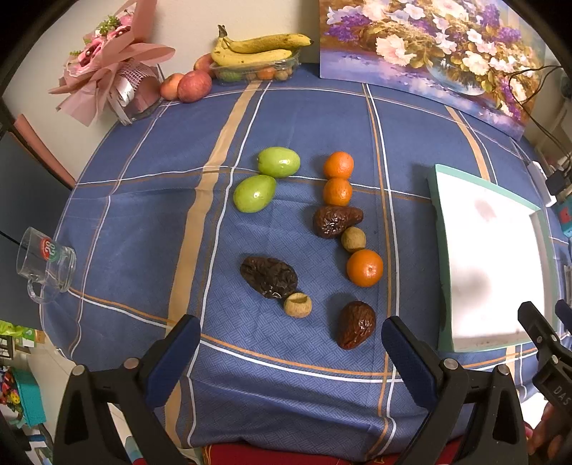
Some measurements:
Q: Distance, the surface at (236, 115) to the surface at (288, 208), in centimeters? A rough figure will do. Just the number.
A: 21
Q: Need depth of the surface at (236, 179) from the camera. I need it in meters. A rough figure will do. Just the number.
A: 0.26
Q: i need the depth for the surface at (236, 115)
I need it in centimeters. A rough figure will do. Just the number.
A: 31
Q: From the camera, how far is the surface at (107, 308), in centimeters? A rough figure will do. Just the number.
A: 21
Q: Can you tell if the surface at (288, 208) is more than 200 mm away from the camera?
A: Yep
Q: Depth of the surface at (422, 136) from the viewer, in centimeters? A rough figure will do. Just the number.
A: 27
